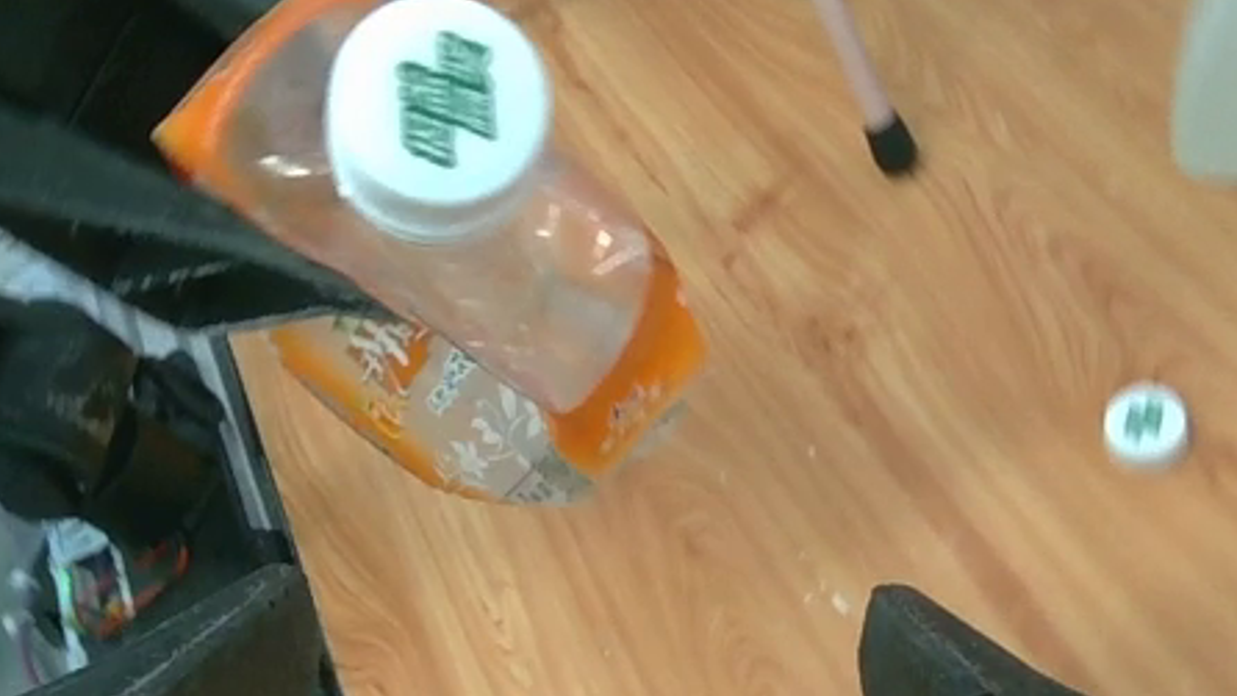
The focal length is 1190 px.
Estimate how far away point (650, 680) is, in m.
0.487
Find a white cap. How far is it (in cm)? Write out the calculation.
Location: (434, 90)
Opposite edges: (328, 119), (550, 119)
Span in pixels = 550 - 328 = 222 px
Real span ≈ 2.9 cm
Depth = focal length · real span / span in pixels = 1190 · 2.9 / 222 = 15.5 cm
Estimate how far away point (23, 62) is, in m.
0.242
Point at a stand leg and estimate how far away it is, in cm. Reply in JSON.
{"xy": [883, 128], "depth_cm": 54.1}
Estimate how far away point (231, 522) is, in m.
0.606
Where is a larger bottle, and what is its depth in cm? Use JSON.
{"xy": [361, 128], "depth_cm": 15.7}
